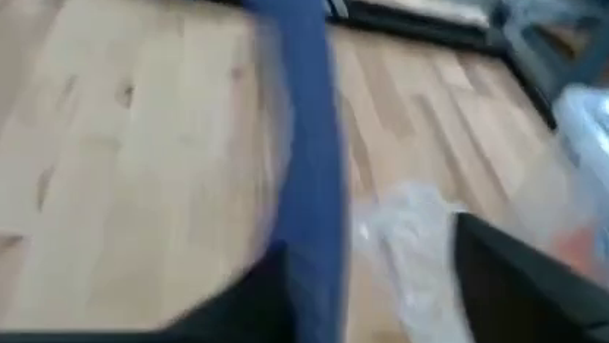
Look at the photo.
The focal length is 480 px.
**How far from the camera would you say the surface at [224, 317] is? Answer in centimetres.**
6.3

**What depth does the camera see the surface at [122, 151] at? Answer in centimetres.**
41.8

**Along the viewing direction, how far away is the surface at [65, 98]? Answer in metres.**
0.443

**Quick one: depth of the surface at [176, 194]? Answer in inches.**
15.7

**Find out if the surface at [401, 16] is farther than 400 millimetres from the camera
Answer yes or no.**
yes

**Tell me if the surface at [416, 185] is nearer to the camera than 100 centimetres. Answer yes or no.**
yes

